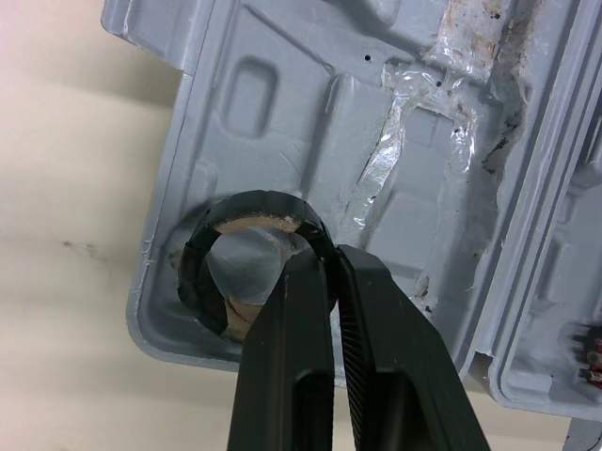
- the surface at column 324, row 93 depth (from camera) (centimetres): 12
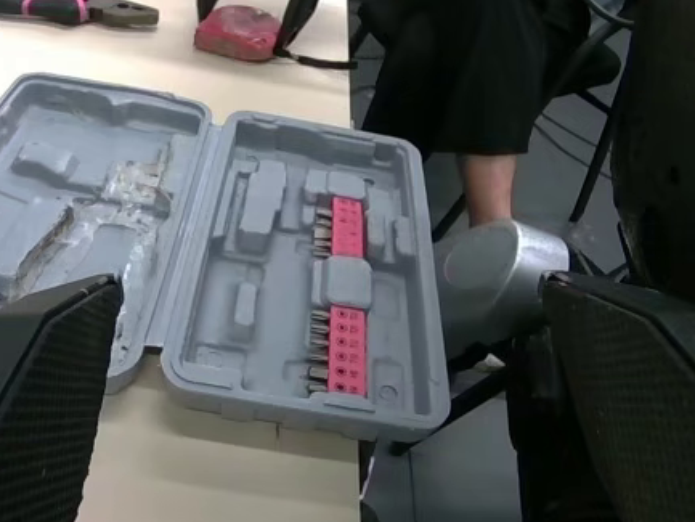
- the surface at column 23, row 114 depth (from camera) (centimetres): 35
